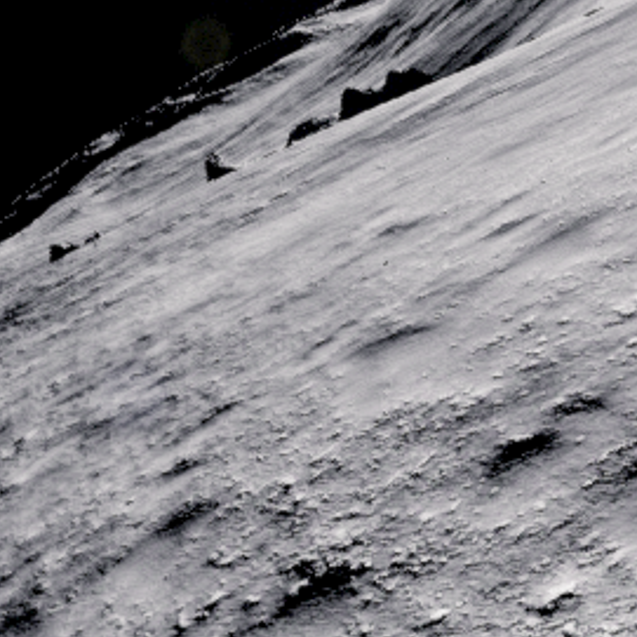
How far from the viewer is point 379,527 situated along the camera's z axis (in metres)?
4.65

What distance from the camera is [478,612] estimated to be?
3674 mm

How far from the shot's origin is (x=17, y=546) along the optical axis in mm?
8540

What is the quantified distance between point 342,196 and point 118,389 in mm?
7041

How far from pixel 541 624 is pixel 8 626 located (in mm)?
5095

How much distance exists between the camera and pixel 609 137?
29.9ft

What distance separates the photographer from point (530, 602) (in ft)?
11.6

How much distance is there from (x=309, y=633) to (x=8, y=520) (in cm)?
685

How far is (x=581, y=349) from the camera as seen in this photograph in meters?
5.02

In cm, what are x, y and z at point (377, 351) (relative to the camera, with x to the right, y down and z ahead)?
(47, 26, 716)

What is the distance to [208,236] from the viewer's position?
24.4m

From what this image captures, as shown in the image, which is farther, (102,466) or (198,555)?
(102,466)

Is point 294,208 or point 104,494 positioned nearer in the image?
point 104,494

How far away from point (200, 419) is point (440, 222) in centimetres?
407

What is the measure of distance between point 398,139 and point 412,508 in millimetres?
16849

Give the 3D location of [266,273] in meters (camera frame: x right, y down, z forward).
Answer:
(-1.01, -0.85, 13.96)

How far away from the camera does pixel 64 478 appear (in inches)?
389

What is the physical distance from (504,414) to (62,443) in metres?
8.58

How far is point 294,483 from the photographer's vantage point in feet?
18.9

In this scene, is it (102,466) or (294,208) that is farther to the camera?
(294,208)

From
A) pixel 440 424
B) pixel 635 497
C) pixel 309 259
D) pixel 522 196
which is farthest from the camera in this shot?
pixel 309 259

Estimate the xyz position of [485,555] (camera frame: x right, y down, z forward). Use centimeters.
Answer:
(72, 107, 395)

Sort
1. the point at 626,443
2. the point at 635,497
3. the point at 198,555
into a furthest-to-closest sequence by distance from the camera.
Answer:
the point at 198,555, the point at 626,443, the point at 635,497
